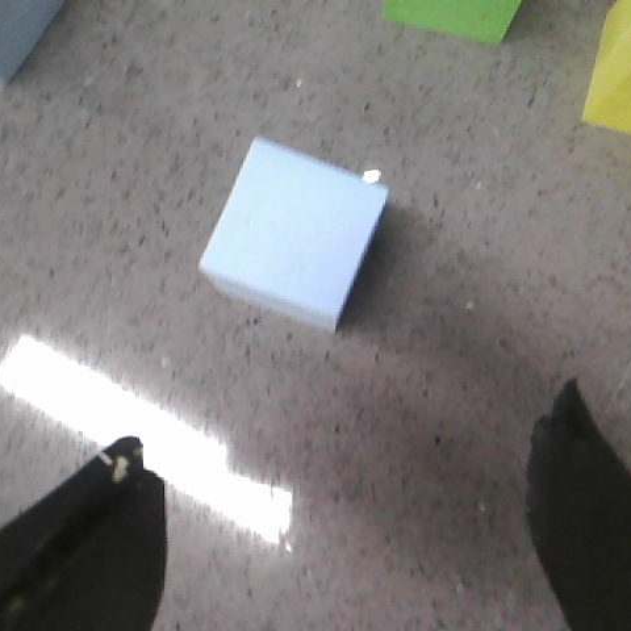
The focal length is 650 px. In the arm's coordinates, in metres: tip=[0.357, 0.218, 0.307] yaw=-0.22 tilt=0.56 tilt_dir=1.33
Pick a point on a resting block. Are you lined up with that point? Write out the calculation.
Resting block: pixel (293, 233)
Spot straight below the gripper: (338, 451)
Gap right in the picture ≈ -0.016 m
Gap up in the picture ≈ 0.086 m
Picture right, in the arm's axes = (cos(yaw), sin(yaw)) = (cos(-0.22), sin(-0.22)) = (0.976, -0.218)
Picture up, in the arm's axes = (-sin(yaw), cos(yaw)) = (0.218, 0.976)
Move = gap right * picture right + gap up * picture up = -0.016 * (0.976, -0.218) + 0.086 * (0.218, 0.976) = (0.003, 0.087) m
Goal = tip + move = (0.357, 0.218) + (0.003, 0.087) = (0.360, 0.305) m
Distance to move = sqrt(0.003^2 + 0.087^2) = 0.087 m
Lined up (within 0.02 m)? 0.087 >= 0.02, so no
